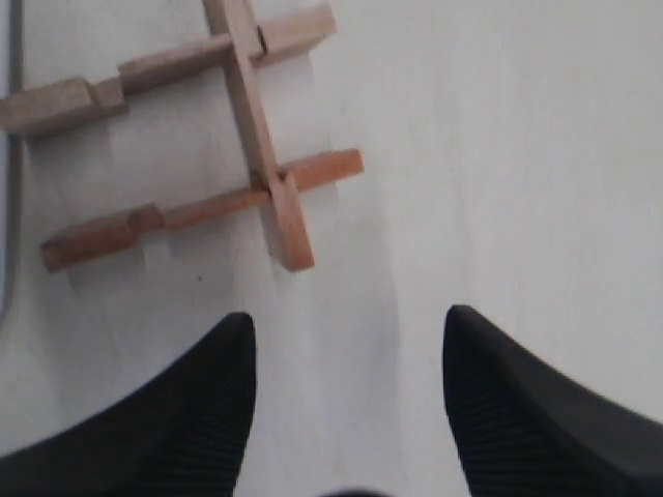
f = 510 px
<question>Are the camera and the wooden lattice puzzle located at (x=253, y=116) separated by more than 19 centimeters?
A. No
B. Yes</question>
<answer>A</answer>
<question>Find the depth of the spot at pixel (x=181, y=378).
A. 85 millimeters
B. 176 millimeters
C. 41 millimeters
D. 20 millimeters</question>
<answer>A</answer>
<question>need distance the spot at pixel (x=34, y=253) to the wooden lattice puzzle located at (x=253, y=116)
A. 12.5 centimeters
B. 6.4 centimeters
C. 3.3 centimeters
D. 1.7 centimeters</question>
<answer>B</answer>
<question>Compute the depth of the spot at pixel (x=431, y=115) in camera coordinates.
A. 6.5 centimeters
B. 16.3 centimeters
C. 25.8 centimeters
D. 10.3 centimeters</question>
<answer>B</answer>
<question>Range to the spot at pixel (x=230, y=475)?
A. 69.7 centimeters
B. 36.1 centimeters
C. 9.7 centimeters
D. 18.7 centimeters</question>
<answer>C</answer>
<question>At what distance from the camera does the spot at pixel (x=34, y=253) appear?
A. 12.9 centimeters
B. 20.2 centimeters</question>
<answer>A</answer>
